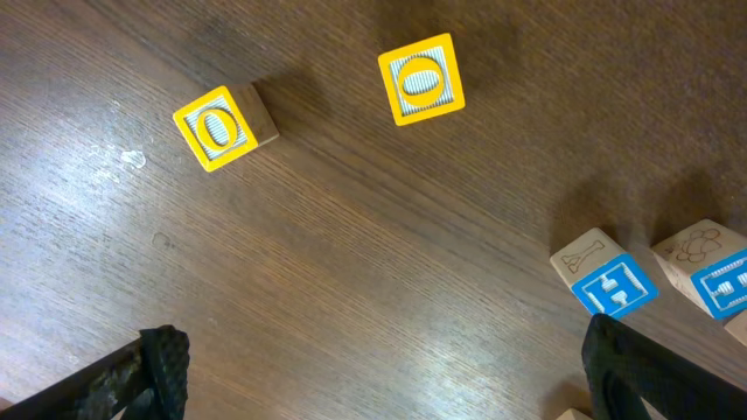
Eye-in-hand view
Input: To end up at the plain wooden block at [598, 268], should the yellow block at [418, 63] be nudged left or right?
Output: Right.
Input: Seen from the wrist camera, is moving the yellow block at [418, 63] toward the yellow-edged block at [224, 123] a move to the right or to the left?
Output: Left.
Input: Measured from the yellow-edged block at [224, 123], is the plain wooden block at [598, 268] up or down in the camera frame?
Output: Down.
